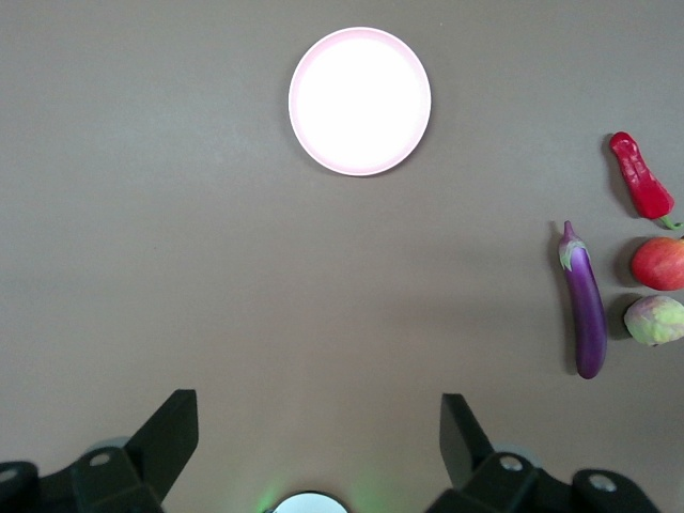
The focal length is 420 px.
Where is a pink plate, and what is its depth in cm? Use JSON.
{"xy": [359, 88], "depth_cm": 58.8}
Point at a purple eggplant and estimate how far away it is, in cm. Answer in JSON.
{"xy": [588, 307], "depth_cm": 60.2}
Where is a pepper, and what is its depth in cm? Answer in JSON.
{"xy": [652, 198], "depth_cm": 57.9}
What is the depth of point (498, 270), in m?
0.64
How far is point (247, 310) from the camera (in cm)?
65.4
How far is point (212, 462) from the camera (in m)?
0.70
